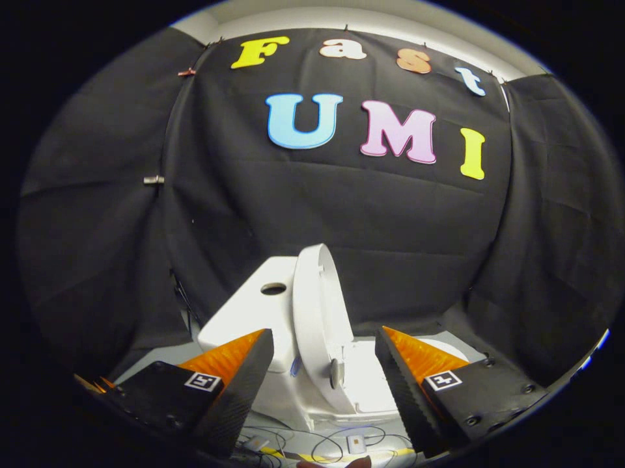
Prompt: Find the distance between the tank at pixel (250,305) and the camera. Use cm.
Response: 30.9

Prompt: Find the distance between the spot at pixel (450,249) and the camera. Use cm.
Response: 89.2

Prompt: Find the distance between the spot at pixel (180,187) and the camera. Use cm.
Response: 81.6

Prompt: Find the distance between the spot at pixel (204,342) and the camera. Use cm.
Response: 21.8

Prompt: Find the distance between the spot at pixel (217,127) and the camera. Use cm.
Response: 75.7

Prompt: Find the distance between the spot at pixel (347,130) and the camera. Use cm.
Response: 76.5

